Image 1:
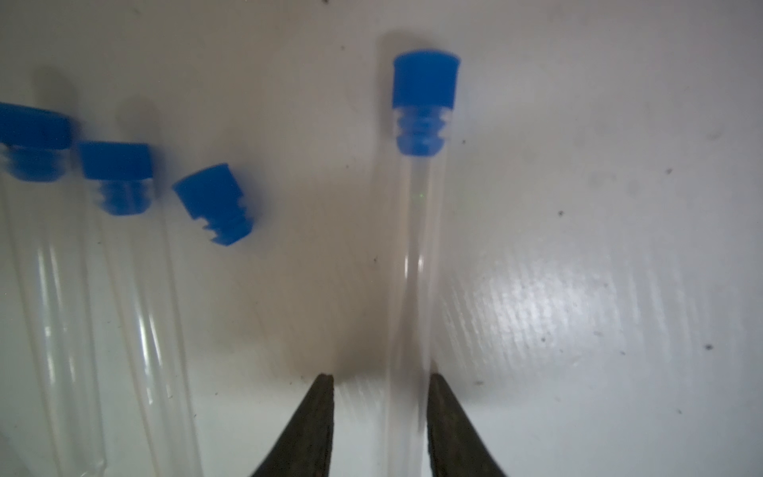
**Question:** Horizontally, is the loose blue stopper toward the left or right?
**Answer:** Left

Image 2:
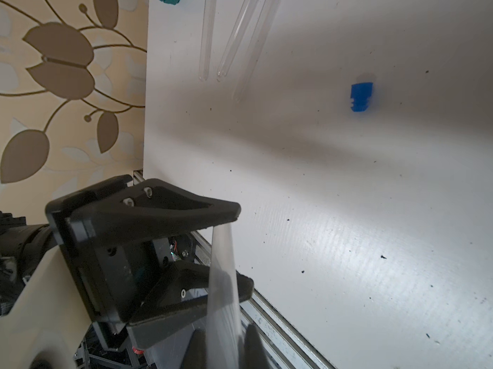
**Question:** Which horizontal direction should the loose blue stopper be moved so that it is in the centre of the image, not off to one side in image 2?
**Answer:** Left

